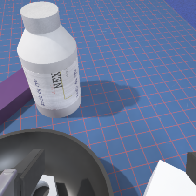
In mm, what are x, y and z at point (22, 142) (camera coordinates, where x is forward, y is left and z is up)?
(178, 65, -39)

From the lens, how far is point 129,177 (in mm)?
185

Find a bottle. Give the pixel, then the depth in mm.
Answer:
[49, 60], 173 mm

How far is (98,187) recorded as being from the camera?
15.7 centimetres

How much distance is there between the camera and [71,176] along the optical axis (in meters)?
0.176

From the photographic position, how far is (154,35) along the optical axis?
350 millimetres

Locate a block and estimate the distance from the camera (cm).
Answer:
(0, 102), 22.2 cm

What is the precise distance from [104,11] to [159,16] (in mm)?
111

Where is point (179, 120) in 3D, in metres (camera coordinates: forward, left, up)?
(0.228, -0.095, -0.026)

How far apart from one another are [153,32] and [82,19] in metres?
0.136

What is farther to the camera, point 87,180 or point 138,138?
point 138,138

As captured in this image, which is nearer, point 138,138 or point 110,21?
point 138,138

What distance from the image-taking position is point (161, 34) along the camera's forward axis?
0.352 meters

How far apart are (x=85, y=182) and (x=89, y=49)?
0.210 metres

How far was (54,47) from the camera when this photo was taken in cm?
17.2

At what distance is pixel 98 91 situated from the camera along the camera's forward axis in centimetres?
25.8

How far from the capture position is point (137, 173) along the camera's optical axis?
18.7 cm

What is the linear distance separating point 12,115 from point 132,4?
34.6 centimetres
